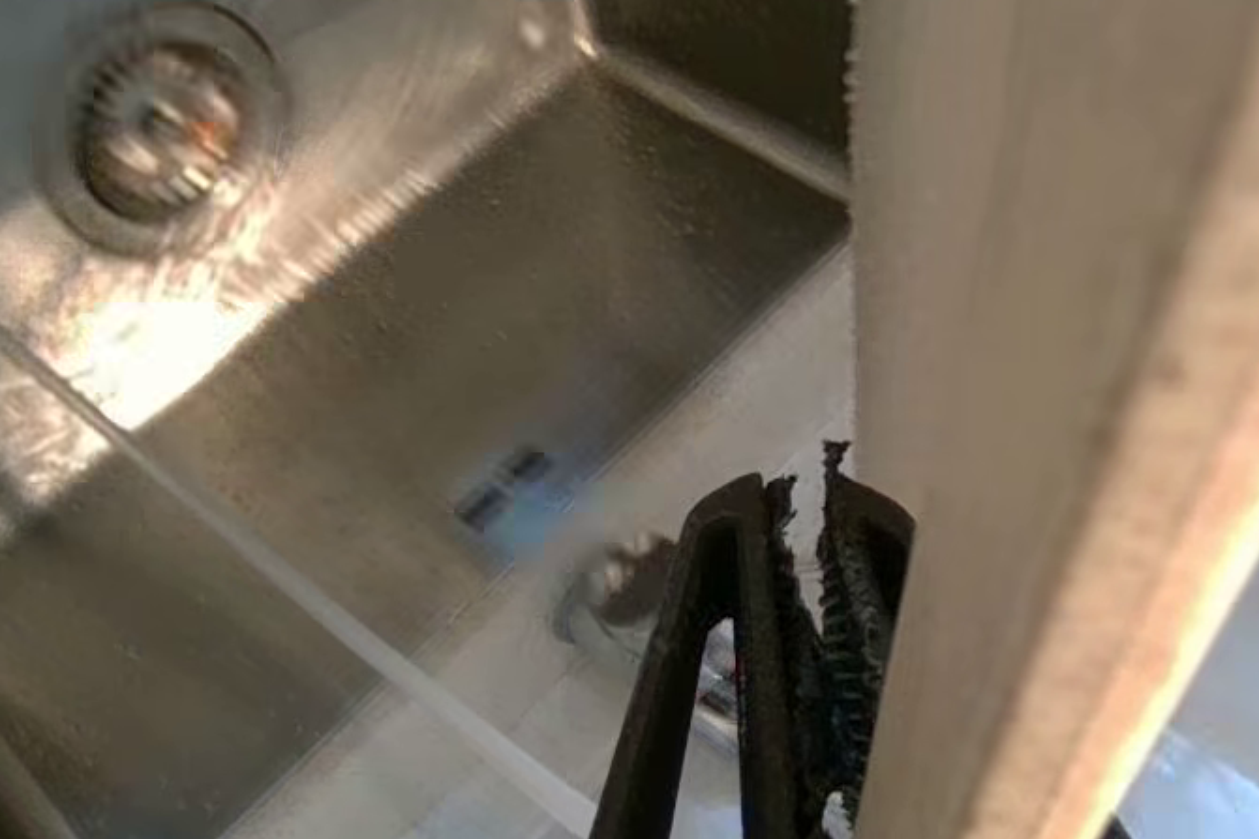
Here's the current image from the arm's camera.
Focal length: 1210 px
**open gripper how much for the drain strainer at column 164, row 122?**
Maybe 11.6 centimeters.

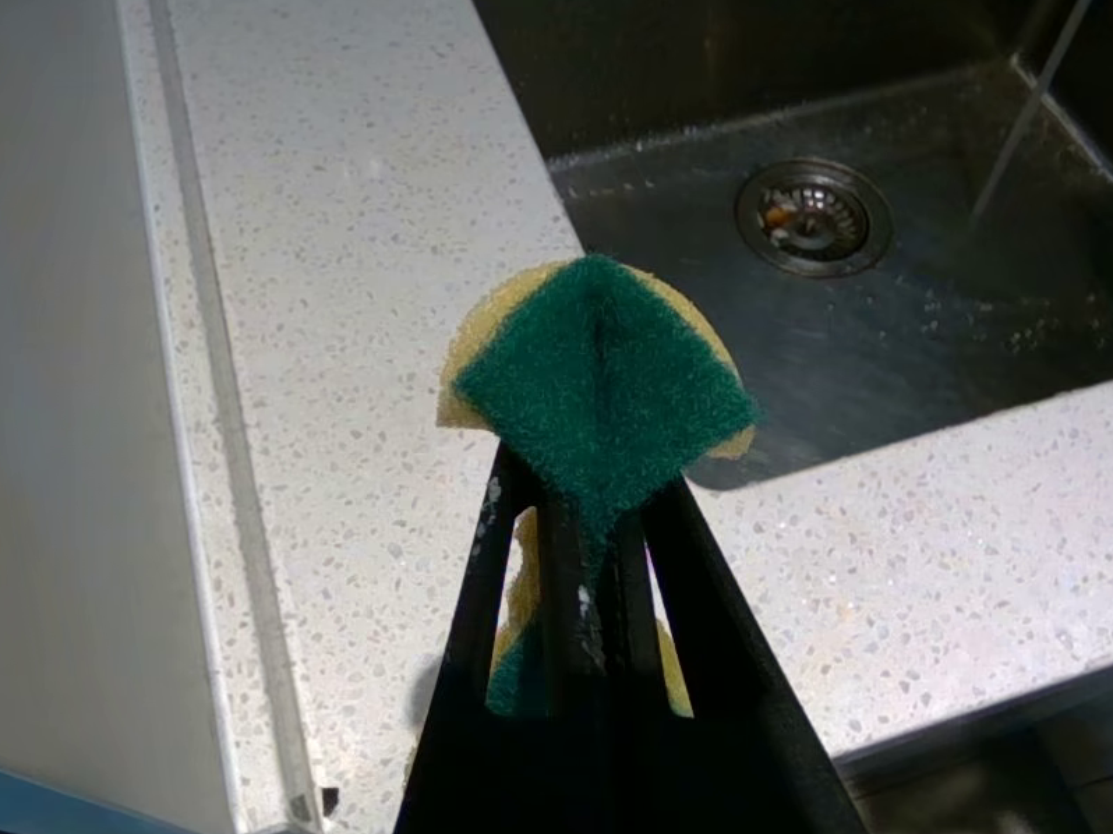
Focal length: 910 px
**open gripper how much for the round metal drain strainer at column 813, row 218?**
Maybe 11.9 centimeters.

